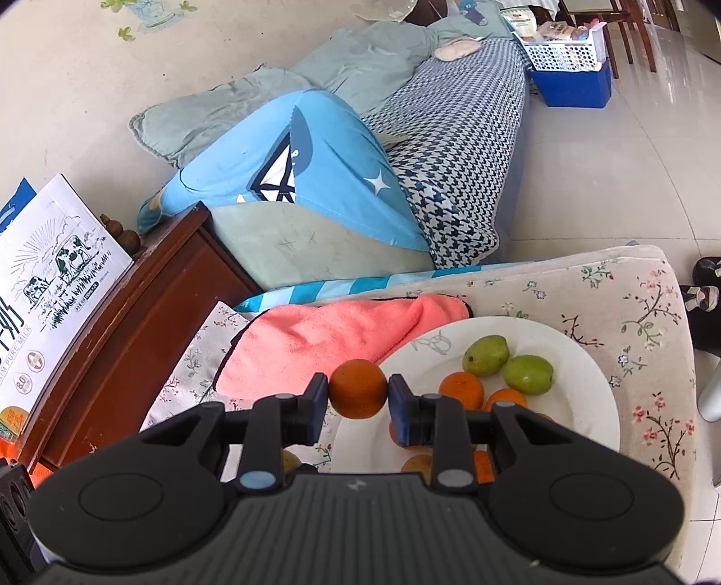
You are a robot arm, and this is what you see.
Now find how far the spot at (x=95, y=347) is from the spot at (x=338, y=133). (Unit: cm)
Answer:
Looks like 39.6 centimeters.
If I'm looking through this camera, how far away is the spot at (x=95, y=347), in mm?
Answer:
I'd say 341 millimeters.
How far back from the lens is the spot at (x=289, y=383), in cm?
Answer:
Roughly 32.3 centimeters from the viewpoint.
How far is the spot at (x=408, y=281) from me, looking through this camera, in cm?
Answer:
Maybe 37.6 centimeters.
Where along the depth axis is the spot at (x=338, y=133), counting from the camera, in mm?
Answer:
The spot at (x=338, y=133) sits about 298 millimeters away.
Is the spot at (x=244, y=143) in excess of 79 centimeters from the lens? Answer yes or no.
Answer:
No.
